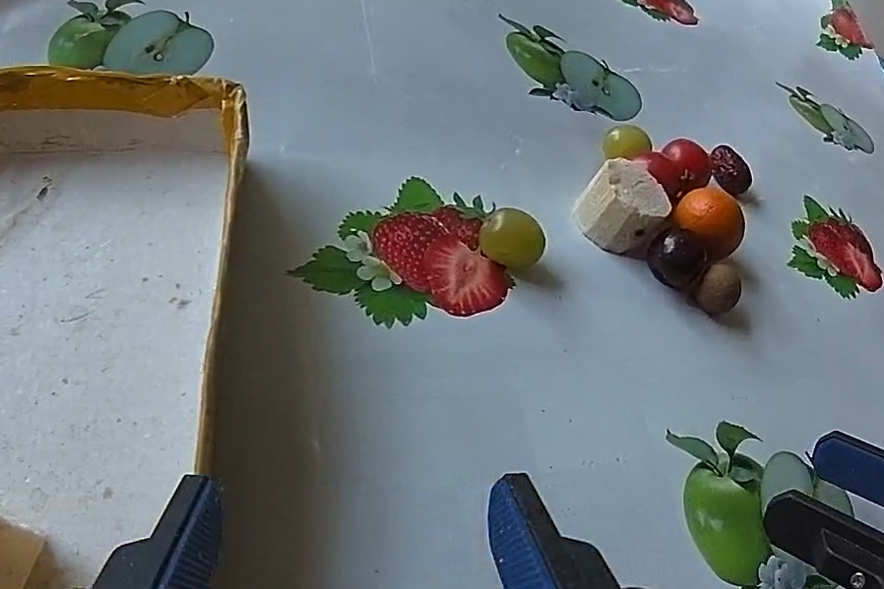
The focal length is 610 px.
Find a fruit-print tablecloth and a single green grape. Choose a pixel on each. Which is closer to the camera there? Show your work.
Fruit-print tablecloth: at (385, 32), depth ≈ 29.9 cm
Single green grape: at (513, 236), depth ≈ 22.9 cm
Comparison: 22.9 < 29.9
Answer: single green grape
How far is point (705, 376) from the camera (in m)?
0.22
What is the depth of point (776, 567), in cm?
16.6
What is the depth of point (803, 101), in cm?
35.7
